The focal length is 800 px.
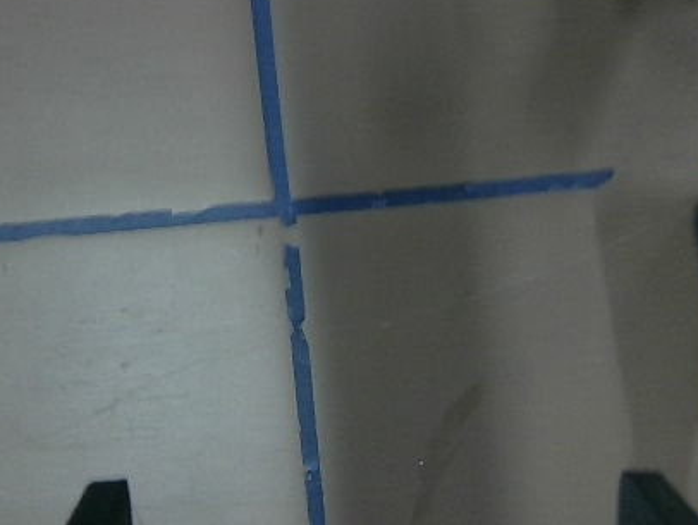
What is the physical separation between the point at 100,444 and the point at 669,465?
13.31 inches

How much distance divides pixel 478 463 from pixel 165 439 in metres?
0.185

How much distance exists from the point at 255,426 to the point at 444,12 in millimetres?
257

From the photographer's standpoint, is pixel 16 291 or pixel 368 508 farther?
pixel 368 508

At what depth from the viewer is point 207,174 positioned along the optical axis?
43.5 centimetres

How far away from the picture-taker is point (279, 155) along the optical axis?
436 millimetres

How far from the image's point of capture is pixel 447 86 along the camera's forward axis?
1.428 feet

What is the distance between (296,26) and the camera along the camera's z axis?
0.421 meters

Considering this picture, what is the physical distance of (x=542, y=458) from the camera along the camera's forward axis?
49.0 cm

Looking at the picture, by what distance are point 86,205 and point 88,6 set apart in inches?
4.23

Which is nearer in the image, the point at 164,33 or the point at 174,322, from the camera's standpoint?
the point at 164,33

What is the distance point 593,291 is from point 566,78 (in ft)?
0.403

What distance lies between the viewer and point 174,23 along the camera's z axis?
16.34 inches

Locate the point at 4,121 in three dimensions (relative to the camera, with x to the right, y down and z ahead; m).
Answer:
(-0.187, -0.076, 0.419)

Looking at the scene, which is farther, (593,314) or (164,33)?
(593,314)

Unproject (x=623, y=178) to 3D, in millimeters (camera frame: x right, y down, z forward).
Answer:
(154, -48, 454)

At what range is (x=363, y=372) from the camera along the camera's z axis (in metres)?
0.468

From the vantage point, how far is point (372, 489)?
0.486 meters

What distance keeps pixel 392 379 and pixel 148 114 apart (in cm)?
20.5

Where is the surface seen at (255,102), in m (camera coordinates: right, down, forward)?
(-0.051, -0.087, 0.428)

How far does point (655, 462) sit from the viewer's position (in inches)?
19.51

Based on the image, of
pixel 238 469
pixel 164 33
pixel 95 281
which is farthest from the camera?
pixel 238 469

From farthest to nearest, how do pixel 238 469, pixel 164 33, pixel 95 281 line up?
1. pixel 238 469
2. pixel 95 281
3. pixel 164 33
